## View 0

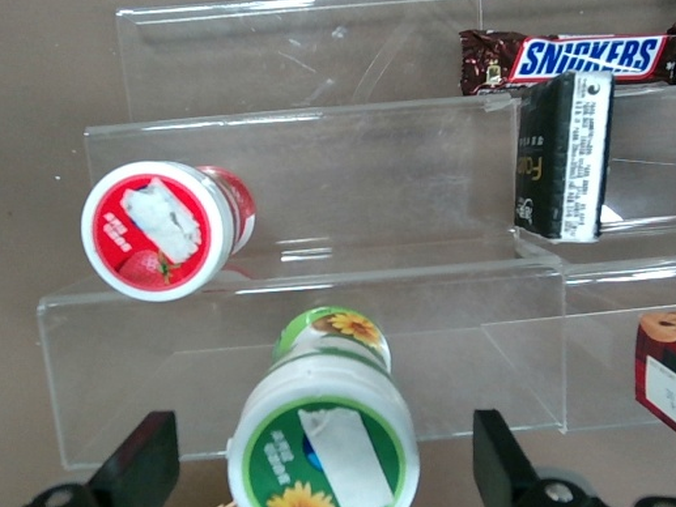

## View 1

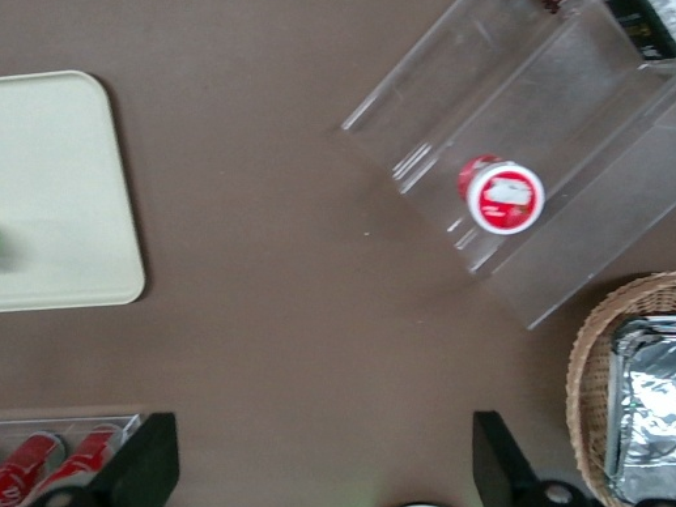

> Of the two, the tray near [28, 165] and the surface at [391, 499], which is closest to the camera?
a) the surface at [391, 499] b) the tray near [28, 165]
b
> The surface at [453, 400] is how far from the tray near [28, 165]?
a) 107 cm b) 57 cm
b
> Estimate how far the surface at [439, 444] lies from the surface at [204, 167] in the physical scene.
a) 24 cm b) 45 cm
b
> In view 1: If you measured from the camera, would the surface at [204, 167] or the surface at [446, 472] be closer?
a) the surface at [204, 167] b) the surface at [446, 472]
a
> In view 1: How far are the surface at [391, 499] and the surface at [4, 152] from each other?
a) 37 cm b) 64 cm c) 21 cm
b
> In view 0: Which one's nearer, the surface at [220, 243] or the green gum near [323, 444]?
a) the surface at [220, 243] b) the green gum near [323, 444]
b
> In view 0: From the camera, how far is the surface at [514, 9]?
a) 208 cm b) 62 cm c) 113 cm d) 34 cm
d
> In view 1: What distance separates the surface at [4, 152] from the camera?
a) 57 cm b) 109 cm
a
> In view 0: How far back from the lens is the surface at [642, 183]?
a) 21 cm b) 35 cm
b
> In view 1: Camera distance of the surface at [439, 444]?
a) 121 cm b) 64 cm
b
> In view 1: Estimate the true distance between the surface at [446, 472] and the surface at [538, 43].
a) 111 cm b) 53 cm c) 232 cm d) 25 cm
b
